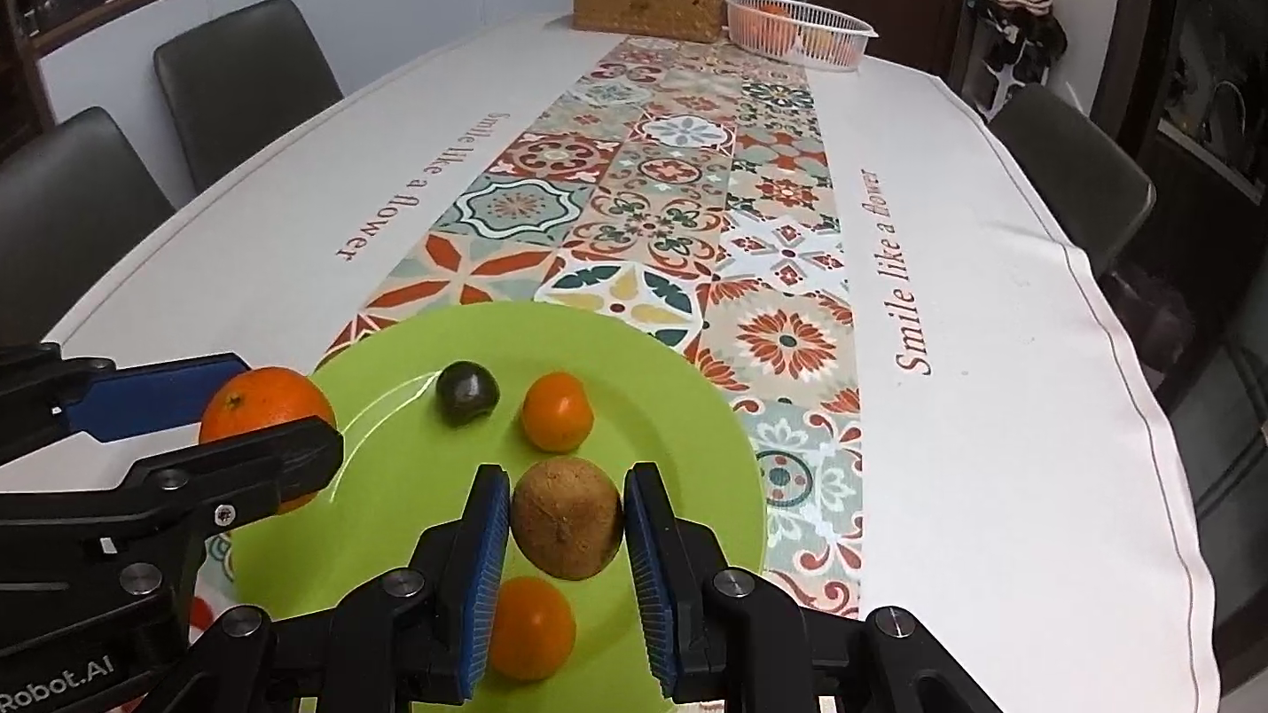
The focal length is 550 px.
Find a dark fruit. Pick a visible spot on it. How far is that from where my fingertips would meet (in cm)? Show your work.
Where the fingertips would meet: at (571, 484), depth ≈ 12.9 cm
Dark fruit: at (467, 394), depth ≈ 23.7 cm
Forward = object depth − fingertip depth = 23.7 − 12.9 = 10.8 cm
Right of the fingertips ≈ -4.5 cm
Down from the fingertips ≈ -1.0 cm
Total distance = √(forward² + right² + down²) = √(10.8² + (-4.5)² + (-1.0)²) = 11.7 cm
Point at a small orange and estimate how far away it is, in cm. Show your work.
Position in the image: (556, 418)
Opposite edges: (522, 427), (587, 401)
Size in pixels = √((587 − 522)² + (427 − 401)²) = 70 px
Real size ≈ 2.9 cm
Distance from the camera = focal length × real size / size in pixels = 550 × 2.9 / 70 = 22.8 cm
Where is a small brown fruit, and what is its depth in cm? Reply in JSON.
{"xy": [566, 513], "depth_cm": 11.1}
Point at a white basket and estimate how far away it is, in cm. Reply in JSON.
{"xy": [778, 29], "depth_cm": 68.7}
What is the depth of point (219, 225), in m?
0.410
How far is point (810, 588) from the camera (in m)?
0.187
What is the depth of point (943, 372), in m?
0.268
